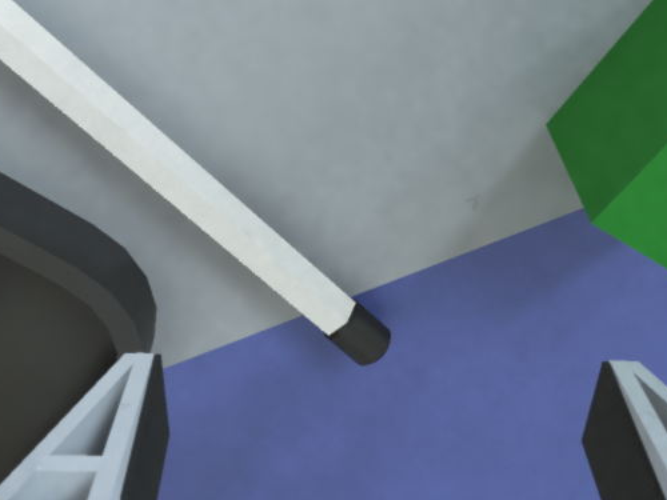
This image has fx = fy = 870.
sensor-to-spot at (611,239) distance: 16.3 cm
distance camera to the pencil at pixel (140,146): 14.1 cm
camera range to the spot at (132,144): 14.1 cm
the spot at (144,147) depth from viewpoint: 14.2 cm
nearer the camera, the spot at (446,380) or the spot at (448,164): The spot at (448,164)
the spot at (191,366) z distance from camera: 18.0 cm
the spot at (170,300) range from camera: 17.0 cm
